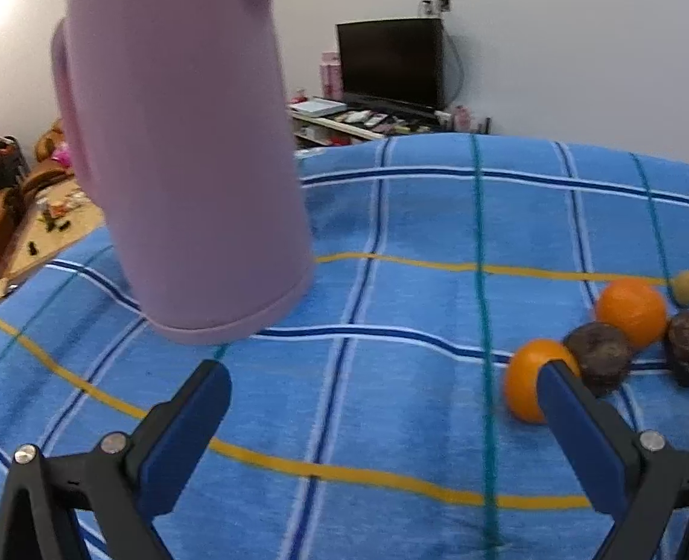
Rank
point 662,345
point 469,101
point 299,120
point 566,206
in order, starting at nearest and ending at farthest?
point 662,345
point 566,206
point 469,101
point 299,120

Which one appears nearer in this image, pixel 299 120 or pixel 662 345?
pixel 662 345

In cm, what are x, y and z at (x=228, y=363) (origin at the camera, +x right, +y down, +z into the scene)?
(-6.8, 4.9, 20.4)

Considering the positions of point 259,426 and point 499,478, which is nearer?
point 499,478

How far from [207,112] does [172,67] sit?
1.12 inches

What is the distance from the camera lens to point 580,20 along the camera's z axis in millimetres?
884

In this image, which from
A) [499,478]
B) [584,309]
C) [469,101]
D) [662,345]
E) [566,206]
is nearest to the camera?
[499,478]

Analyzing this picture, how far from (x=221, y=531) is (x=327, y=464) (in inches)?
2.24

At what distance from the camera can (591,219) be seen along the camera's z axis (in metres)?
0.234

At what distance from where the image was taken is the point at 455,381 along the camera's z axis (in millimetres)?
171

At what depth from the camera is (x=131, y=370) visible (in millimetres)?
199

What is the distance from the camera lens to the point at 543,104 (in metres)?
1.201

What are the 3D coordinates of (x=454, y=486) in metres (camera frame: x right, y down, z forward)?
(0.043, 0.085, 0.130)

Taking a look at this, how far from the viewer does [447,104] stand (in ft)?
5.153

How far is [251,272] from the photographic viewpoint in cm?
20.6

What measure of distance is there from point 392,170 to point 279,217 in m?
0.121

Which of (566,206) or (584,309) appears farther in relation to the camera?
(566,206)

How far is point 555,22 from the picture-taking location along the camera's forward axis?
3.169 feet

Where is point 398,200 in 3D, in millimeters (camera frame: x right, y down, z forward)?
(42, -62, 280)

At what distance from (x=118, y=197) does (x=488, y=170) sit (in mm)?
258

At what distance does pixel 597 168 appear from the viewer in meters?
0.247

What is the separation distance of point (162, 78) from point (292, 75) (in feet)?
9.878

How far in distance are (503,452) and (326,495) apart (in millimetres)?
78
